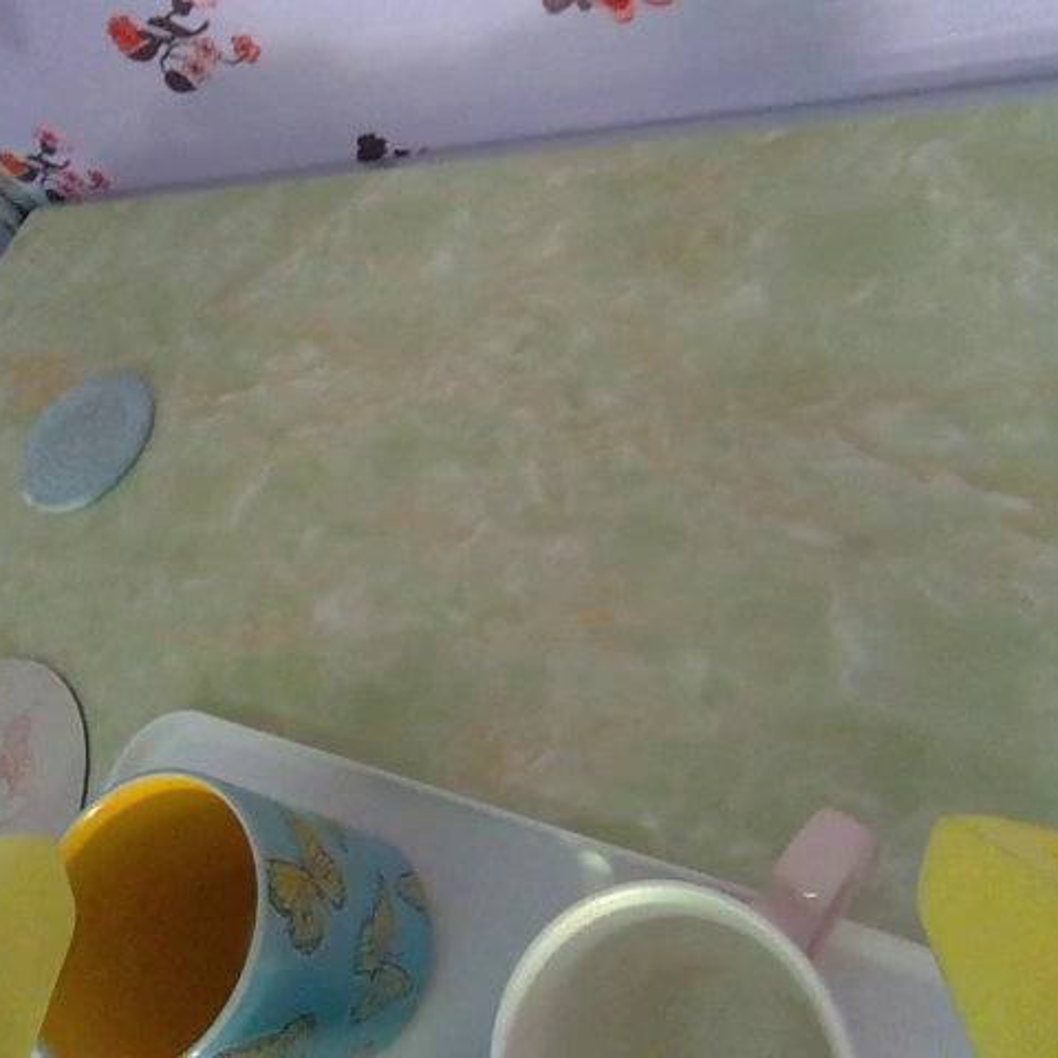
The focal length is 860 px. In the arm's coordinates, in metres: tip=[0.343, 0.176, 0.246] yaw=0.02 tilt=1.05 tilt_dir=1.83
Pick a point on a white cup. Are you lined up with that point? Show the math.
White cup: at (655, 968)
Spot straight below the gripper: (765, 998)
Error right in the picture ≈ -0.028 m
Error up in the picture ≈ 0.009 m
Picture right, in the arm's axes = (cos(yaw), sin(yaw)) = (cos(0.02), sin(0.02)) = (1.000, 0.020)
Picture up, in the arm's axes = (-sin(yaw), cos(yaw)) = (-0.020, 1.000)
Move = error right × picture right + error up × picture up = -0.028 × (1.000, 0.020) + 0.009 × (-0.020, 1.000) = (-0.028, 0.008) m
Target = tip + move = (0.343, 0.176) + (-0.028, 0.008) = (0.315, 0.184) m
Distance to move = √((-0.028)² + 0.008²) = 0.029 m
Lined up (within 0.02 m)? 0.029 ≥ 0.02, so no
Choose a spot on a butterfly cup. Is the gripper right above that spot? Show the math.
Butterfly cup: at (214, 876)
Spot straight below the gripper: (765, 998)
Error right in the picture ≈ -0.186 m
Error up in the picture ≈ 0.046 m
Picture right, in the arm's axes = (cos(yaw), sin(yaw)) = (cos(0.02), sin(0.02)) = (1.000, 0.020)
Picture up, in the arm's axes = (-sin(yaw), cos(yaw)) = (-0.020, 1.000)
Move = error right × picture right + error up × picture up = -0.186 × (1.000, 0.020) + 0.046 × (-0.020, 1.000) = (-0.187, 0.042) m
Target = tip + move = (0.343, 0.176) + (-0.187, 0.042) = (0.156, 0.218) m
Distance to move = √((-0.187)² + 0.042²) = 0.192 m
Lined up (within 0.02 m)? 0.192 ≥ 0.02, so no
